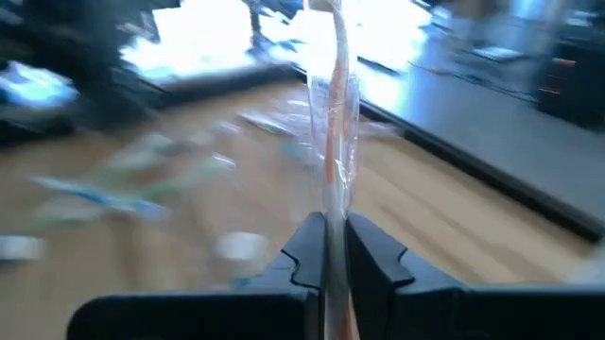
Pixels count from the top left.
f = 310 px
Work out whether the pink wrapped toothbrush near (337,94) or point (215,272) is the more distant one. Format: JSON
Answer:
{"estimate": "point (215,272)"}
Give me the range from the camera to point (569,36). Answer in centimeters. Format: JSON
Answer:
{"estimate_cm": 254.2}
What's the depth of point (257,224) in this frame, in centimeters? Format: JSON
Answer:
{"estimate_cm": 34.2}
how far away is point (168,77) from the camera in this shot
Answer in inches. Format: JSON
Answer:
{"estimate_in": 24.3}
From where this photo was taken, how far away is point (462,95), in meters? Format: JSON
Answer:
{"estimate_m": 2.590}
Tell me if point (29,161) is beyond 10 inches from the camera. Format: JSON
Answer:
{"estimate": true}
